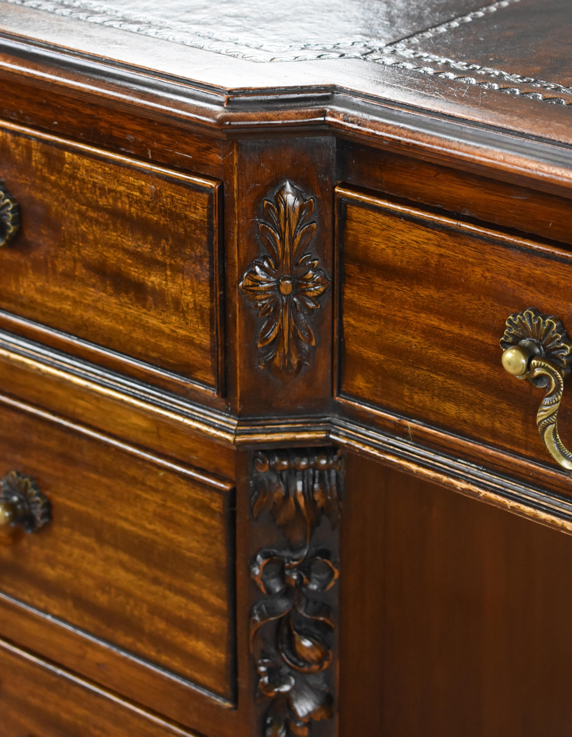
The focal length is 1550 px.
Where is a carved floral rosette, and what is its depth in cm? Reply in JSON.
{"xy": [285, 283], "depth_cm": 77.7}
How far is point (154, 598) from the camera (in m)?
0.920
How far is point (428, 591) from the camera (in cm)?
85.9
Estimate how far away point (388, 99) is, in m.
0.728
